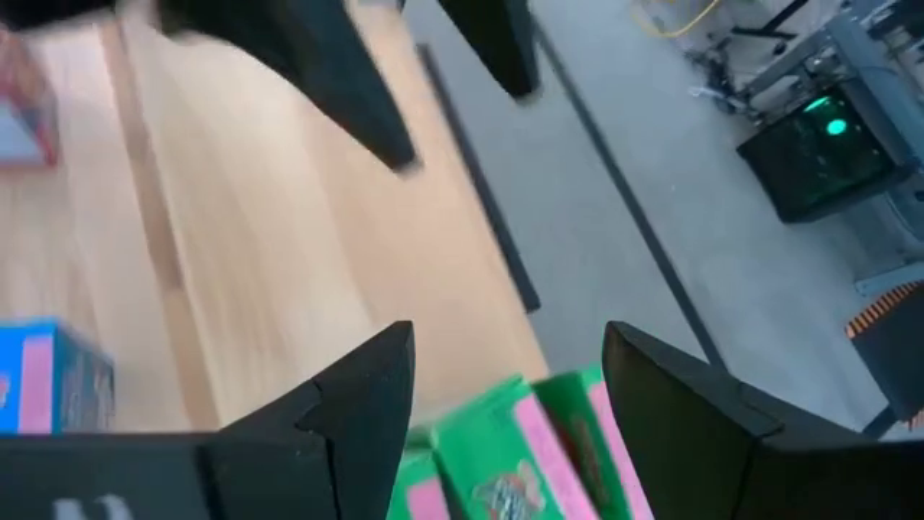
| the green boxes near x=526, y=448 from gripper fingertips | 7 centimetres |
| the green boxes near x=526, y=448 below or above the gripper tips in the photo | below |
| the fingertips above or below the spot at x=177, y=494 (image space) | above |
